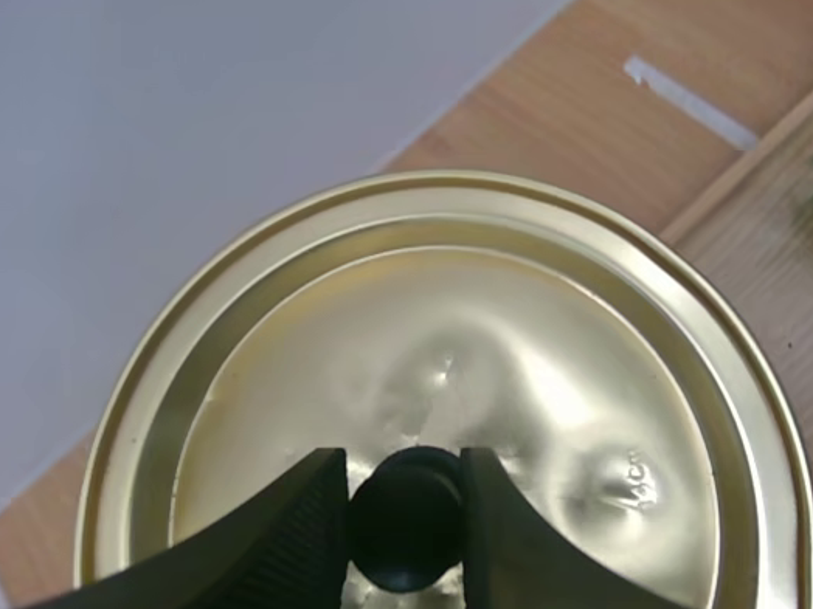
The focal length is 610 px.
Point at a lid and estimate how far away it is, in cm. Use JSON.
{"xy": [449, 309], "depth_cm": 14.9}
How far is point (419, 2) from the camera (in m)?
0.294
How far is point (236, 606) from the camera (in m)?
0.069
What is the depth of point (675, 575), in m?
0.132
